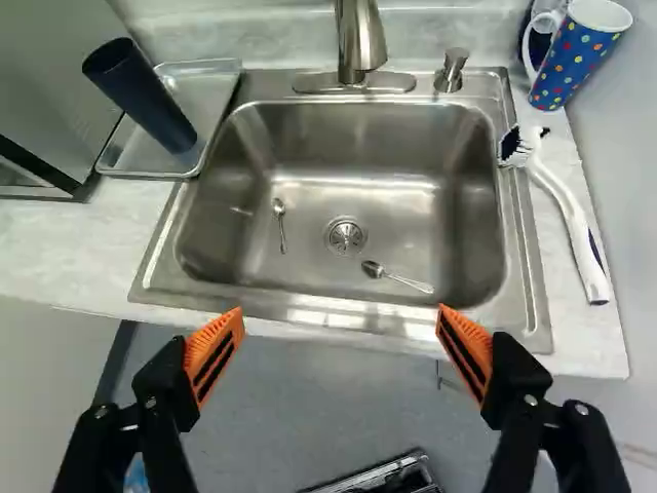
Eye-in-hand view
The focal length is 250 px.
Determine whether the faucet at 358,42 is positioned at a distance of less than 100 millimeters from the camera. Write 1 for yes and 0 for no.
0
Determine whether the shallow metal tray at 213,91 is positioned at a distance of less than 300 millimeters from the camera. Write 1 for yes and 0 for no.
0
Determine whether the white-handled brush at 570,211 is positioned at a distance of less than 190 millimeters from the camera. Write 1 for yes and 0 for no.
0
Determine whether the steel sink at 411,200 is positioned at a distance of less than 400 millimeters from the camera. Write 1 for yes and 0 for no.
0
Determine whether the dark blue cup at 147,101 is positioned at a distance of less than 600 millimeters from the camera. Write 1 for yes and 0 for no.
1
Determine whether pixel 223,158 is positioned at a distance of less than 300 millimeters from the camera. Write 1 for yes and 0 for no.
0
